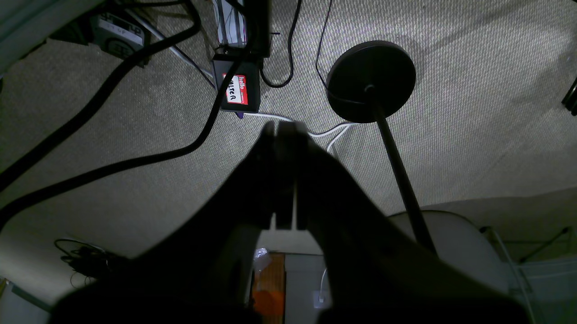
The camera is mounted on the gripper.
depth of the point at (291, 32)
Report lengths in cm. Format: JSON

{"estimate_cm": 53.2}

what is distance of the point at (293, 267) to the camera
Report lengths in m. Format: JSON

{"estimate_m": 1.407}

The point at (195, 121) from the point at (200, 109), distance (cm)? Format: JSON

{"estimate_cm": 4.5}

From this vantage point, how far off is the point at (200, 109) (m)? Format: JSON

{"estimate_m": 0.662}

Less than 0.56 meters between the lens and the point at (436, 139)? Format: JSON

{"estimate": false}

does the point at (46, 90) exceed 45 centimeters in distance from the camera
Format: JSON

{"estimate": true}

